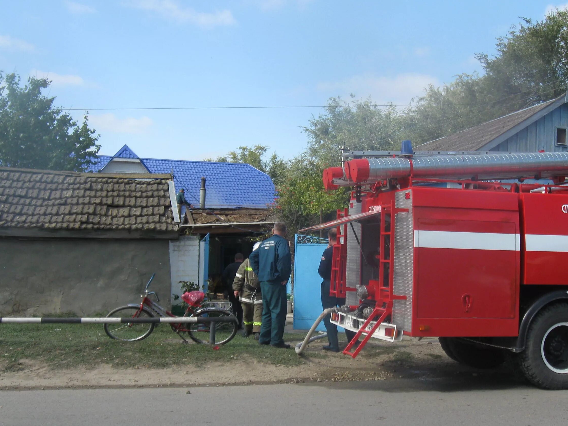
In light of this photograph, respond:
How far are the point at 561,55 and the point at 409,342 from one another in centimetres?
2817

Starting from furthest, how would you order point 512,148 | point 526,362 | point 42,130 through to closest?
point 42,130, point 512,148, point 526,362

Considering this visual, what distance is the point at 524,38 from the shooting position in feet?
113

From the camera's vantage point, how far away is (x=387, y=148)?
3684 centimetres

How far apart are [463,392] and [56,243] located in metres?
9.18

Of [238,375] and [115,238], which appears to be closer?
[238,375]

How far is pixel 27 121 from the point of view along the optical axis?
25112 mm

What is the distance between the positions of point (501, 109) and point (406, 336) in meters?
28.4

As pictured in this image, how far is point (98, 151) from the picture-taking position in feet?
88.8

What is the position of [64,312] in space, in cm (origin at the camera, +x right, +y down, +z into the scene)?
(-465, 211, 1316)

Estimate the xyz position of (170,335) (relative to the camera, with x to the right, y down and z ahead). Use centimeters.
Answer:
(-209, 228, 1143)

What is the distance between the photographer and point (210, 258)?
17.9 metres

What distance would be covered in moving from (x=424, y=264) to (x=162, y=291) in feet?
25.2

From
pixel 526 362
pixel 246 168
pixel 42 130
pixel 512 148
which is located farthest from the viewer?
pixel 246 168

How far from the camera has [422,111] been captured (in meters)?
37.6

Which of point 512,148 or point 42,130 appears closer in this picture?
point 512,148

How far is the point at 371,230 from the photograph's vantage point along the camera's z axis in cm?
879

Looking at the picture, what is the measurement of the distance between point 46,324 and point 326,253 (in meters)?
5.91

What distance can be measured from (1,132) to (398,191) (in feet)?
71.5

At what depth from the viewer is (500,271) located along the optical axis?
7.30 metres

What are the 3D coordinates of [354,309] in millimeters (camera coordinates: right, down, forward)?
(1007, 1391, 8822)

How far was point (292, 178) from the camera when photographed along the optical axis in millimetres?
20165

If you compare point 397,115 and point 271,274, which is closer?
point 271,274
